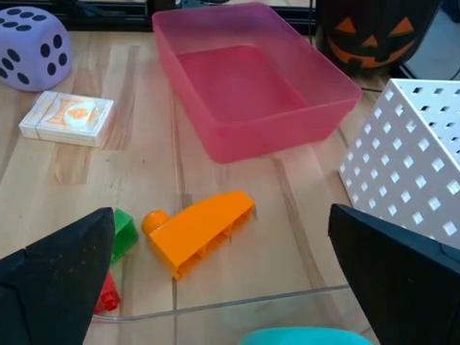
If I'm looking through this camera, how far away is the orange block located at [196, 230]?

0.269 m

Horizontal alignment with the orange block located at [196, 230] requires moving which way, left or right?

Left

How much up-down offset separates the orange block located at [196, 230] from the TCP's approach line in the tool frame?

Down by 0.086 m

